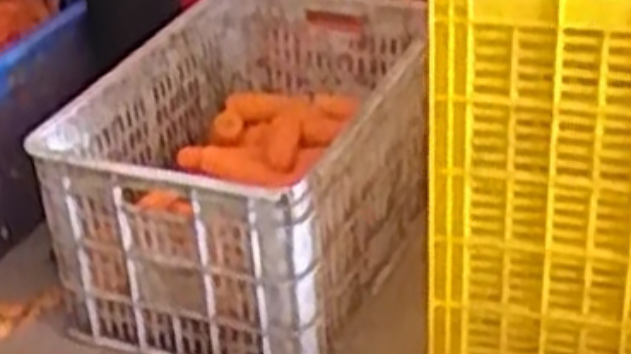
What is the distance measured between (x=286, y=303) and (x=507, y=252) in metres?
0.25

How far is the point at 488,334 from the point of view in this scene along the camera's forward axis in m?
1.32

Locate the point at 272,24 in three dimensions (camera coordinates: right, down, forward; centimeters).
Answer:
(-6.1, -21.9, 175.7)

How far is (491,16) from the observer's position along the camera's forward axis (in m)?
1.14

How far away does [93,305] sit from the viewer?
1434 millimetres

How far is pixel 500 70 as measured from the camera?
1157 mm

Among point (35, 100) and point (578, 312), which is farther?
point (35, 100)

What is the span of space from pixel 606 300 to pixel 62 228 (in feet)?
1.98

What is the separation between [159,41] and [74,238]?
34.0cm

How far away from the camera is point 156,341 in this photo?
142.9cm

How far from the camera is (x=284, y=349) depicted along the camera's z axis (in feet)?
4.52

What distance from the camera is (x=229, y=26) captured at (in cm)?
173.1

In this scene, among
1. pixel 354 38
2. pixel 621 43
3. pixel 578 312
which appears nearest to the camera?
pixel 621 43

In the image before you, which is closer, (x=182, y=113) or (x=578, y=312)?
(x=578, y=312)

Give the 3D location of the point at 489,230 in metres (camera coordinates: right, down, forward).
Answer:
(0.177, 0.054, 1.248)

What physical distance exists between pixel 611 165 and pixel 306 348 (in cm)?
41.5

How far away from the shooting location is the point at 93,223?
1381mm

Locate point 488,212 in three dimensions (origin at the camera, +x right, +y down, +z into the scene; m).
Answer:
(0.174, 0.036, 1.238)

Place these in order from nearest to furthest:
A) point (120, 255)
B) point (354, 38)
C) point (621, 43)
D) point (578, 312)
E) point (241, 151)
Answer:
point (621, 43) → point (578, 312) → point (120, 255) → point (241, 151) → point (354, 38)

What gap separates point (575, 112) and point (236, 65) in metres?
0.70

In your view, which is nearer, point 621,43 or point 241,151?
point 621,43

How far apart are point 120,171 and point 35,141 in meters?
0.10

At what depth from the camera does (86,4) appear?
1.61m
